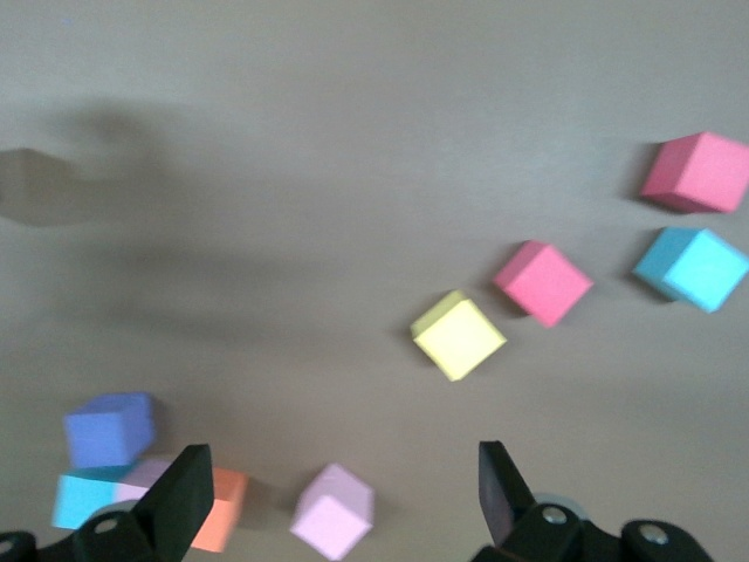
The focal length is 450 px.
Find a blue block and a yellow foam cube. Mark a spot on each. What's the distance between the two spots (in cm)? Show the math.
Blue block: pixel (110, 430), depth ≈ 47.9 cm
Yellow foam cube: pixel (453, 333), depth ≈ 44.7 cm
Gap across the image ≈ 37.5 cm
Depth gap = 47.9 − 44.7 = 3.2 cm
Straight-line distance = √(gap across the image² + depth gap²) = √(37.5² + 3.2²) = 37.6 cm
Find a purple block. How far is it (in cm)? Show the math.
Position in the image: (334, 515)
Edge pixels: (306, 491), (364, 534)
Apparent size = √((364 − 306)² + (534 − 491)²) = 72 px
True size ≈ 8.0 cm
Depth = focal length × true size / apparent size = 450 × 8.0 / 72 = 50.0 cm
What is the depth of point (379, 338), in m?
0.513
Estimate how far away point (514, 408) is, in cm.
52.2
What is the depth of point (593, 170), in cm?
47.7
